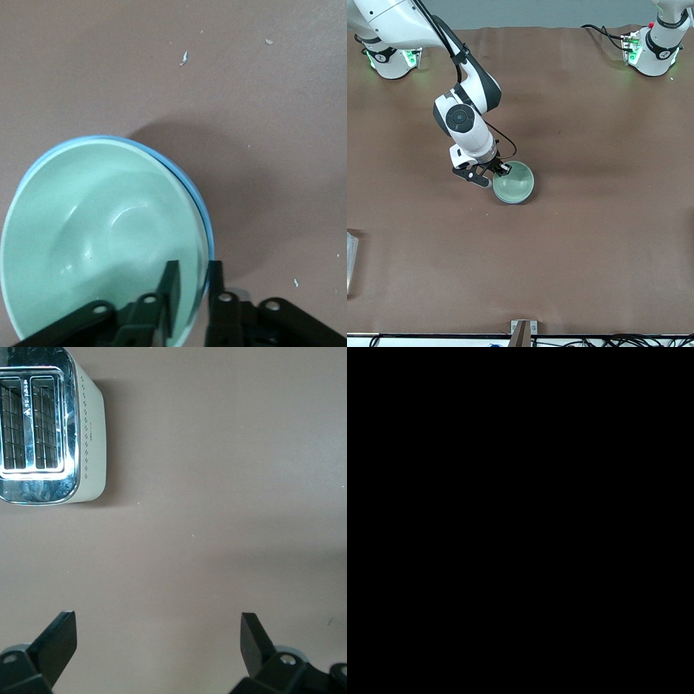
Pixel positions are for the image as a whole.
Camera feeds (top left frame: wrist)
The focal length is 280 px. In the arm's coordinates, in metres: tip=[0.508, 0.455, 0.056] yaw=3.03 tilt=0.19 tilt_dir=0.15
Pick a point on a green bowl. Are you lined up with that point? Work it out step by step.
Green bowl: pixel (94, 231)
Spot straight below the gripper: (193, 276)
Gap right in the picture: about -0.081 m
Gap up in the picture: about 0.012 m
Picture right, in the arm's axes = (cos(yaw), sin(yaw)) = (cos(3.03), sin(3.03)) = (-0.994, 0.111)
Picture up, in the arm's axes = (-sin(yaw), cos(yaw)) = (-0.111, -0.994)
Move = gap right * picture right + gap up * picture up = -0.081 * (-0.994, 0.111) + 0.012 * (-0.111, -0.994) = (0.079, -0.021) m
Goal = tip + move = (0.508, 0.455) + (0.079, -0.021) = (0.587, 0.434) m
Distance to move = sqrt(0.079^2 + (-0.021)^2) = 0.082 m
Lined up (within 0.02 m)? 0.082 >= 0.02, so no
